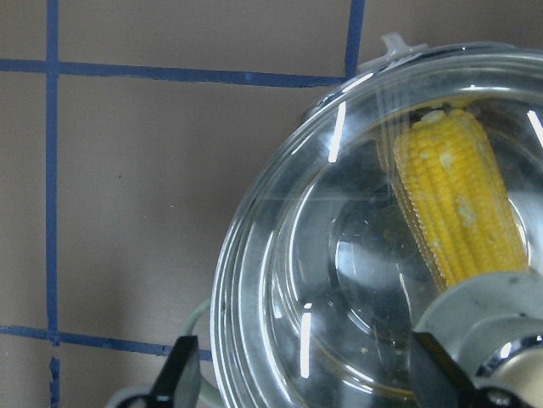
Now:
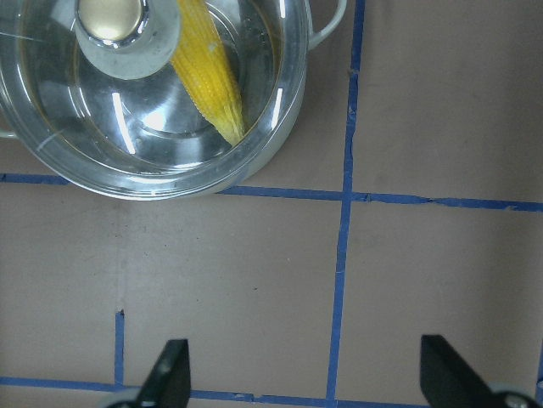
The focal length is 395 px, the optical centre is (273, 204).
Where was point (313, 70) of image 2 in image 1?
out of view
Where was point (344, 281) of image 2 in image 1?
out of view
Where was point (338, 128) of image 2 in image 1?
out of view
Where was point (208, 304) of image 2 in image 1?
out of view
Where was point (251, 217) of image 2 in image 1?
out of view
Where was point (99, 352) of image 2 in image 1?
out of view
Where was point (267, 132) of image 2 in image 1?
out of view
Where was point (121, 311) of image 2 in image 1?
out of view
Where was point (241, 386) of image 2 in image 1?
out of view
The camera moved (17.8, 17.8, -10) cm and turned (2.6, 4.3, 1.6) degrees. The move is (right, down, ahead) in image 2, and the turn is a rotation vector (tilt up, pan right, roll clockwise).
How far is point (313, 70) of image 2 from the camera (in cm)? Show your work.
Same point in image 1: out of view, so can't triangulate
Estimated depth ≈ 41.5 cm
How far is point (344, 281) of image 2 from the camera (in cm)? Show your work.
Same point in image 1: out of view, so can't triangulate
Estimated depth ≈ 43.4 cm
